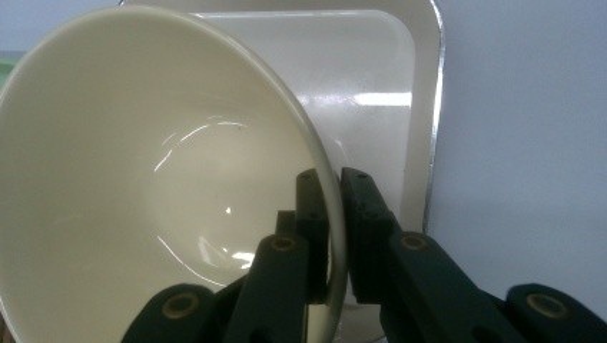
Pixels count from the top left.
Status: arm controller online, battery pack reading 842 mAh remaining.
Q: Camera-to-point at (256,327) range, in millimeters?
A: 48
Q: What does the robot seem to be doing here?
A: Gripping a bowl by its rim
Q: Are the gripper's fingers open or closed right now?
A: The gripper is closed on the rim of the bowl.
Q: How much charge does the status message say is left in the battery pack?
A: 842 mAh
Q: Has the cream bowl located at (142,177) got more than 90 millimetres of space between it and the camera? (Y/N)
A: Y
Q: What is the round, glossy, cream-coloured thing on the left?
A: It is a bowl.
